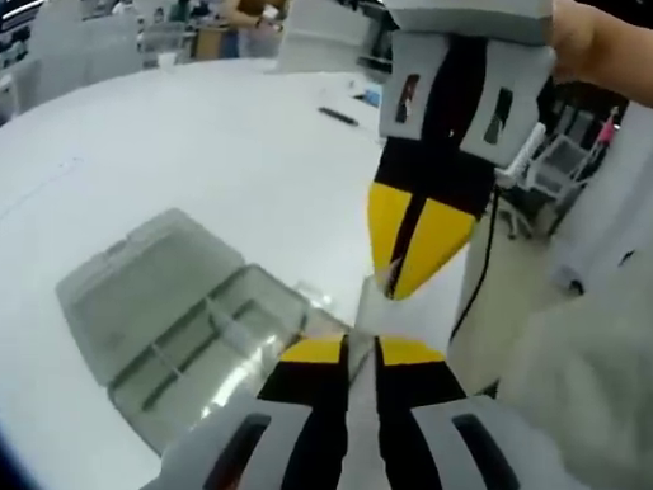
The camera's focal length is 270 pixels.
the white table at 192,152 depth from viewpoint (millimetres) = 385
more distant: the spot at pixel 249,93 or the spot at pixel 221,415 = spot at pixel 249,93
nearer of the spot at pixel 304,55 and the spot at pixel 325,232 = spot at pixel 325,232
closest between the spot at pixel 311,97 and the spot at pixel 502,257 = spot at pixel 311,97
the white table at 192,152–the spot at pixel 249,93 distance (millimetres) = 386
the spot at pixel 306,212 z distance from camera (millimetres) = 352
